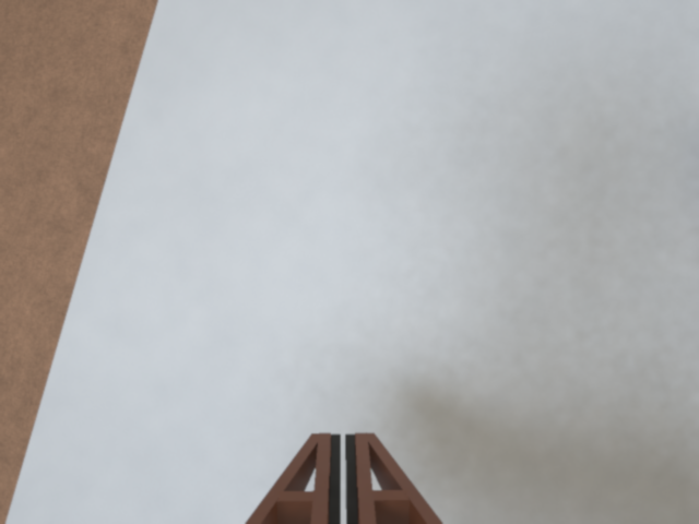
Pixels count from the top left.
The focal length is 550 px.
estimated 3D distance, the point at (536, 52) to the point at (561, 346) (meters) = 0.095
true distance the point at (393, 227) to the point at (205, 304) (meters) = 0.077
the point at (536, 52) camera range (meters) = 0.181
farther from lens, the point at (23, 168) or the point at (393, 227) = point at (23, 168)
